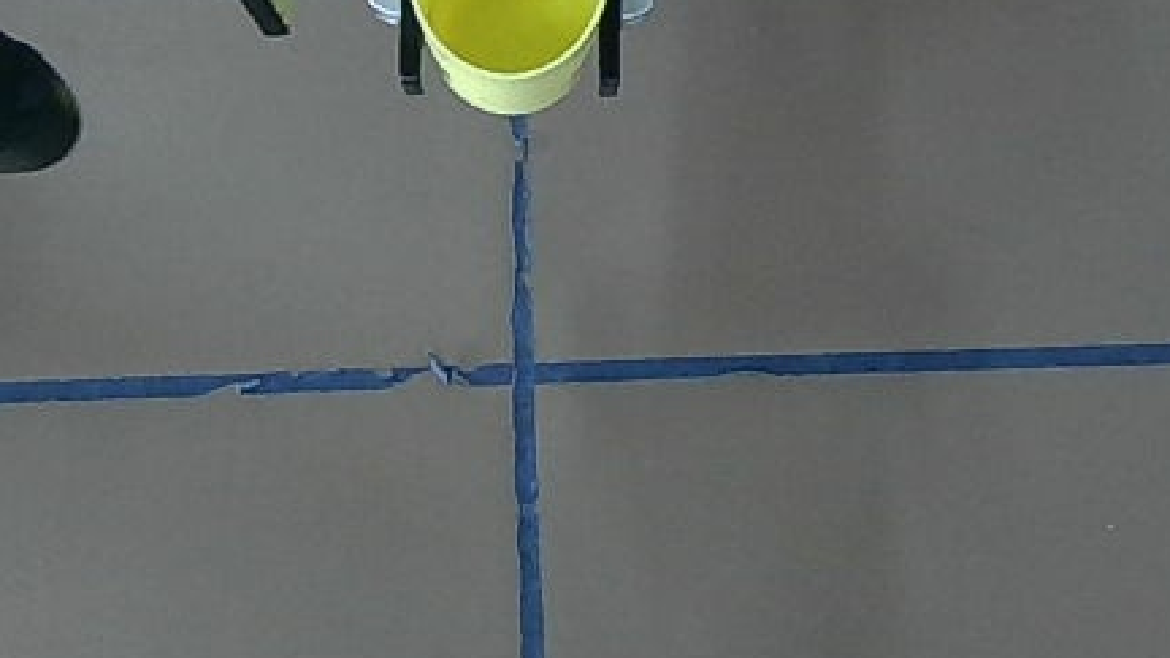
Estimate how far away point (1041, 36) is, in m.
0.92
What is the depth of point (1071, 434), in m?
0.84
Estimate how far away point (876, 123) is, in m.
0.89
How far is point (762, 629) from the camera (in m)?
0.79
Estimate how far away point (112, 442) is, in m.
0.81
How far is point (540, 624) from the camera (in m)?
0.79
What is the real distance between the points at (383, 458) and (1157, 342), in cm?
35.3
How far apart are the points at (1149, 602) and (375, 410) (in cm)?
34.7
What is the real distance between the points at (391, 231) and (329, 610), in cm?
17.2
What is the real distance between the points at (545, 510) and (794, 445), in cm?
11.3
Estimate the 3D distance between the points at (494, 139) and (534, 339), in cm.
10.1
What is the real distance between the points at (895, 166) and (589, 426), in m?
0.19
